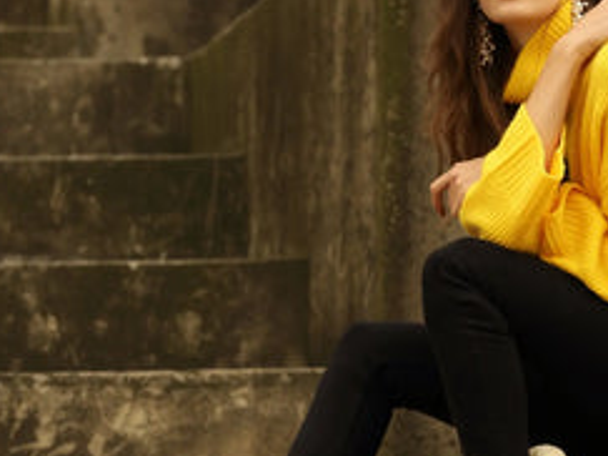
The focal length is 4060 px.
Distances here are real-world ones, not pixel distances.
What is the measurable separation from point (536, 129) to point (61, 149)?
128 inches

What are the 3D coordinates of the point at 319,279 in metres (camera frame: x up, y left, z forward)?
(-0.08, -0.02, 6.41)

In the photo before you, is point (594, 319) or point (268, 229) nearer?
point (594, 319)

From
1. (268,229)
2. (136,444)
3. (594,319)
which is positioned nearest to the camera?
(594,319)

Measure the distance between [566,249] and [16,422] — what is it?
1480 millimetres

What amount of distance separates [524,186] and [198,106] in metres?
3.25

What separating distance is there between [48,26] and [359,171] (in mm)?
3094

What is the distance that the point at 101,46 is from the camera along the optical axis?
905 cm

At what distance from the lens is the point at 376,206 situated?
19.4 feet

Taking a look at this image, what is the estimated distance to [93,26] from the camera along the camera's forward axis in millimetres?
9033

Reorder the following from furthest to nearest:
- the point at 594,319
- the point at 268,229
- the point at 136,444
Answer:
the point at 268,229
the point at 136,444
the point at 594,319

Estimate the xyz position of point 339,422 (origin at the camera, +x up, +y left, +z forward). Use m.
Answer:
(-0.22, -0.04, 4.62)

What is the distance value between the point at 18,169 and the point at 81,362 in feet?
2.25

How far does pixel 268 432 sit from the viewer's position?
5811 mm

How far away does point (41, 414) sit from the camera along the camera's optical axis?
19.0 feet

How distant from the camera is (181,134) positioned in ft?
25.6

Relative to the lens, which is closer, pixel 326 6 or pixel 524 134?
pixel 524 134

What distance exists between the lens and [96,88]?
778cm

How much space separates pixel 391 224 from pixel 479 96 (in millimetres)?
880

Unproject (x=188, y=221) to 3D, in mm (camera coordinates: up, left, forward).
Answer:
(11, 201, 7096)

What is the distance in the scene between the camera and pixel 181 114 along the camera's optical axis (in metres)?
7.80

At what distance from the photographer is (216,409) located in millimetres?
5813

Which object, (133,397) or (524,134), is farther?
(133,397)
